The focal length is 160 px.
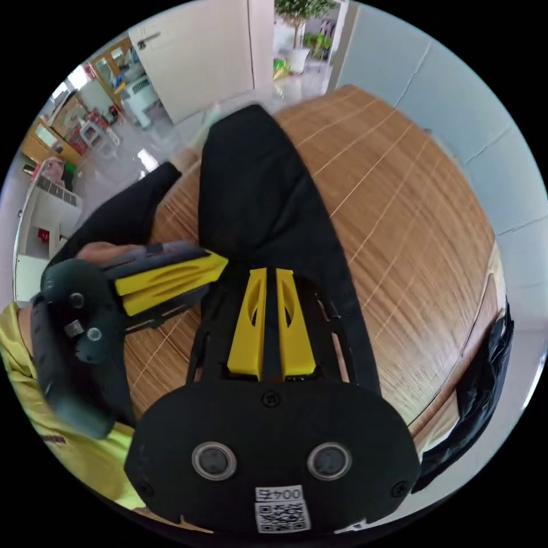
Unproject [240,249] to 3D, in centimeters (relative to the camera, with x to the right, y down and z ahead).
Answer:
(-6.0, -4.8, 26.1)

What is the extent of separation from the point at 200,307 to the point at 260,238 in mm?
157

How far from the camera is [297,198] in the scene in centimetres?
26.0

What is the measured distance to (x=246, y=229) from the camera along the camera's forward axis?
258mm

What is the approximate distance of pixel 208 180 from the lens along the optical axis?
25.9 cm

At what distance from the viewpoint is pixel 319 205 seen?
0.261 m

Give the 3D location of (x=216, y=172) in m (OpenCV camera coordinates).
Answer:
(-0.118, -0.207, 0.260)

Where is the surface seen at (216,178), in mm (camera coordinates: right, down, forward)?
(-115, -193, 260)

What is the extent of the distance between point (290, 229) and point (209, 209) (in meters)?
0.153

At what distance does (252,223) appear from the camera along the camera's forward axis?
0.258 m

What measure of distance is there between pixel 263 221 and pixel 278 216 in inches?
1.12

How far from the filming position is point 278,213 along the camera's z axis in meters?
0.261

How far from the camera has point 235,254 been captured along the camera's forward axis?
260 millimetres

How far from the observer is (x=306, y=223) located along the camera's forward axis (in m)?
0.260

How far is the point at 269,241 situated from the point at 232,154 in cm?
20.4

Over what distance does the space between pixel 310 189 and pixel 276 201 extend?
66 mm

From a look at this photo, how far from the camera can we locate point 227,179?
259mm

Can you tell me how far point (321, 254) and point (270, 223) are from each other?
0.101 metres
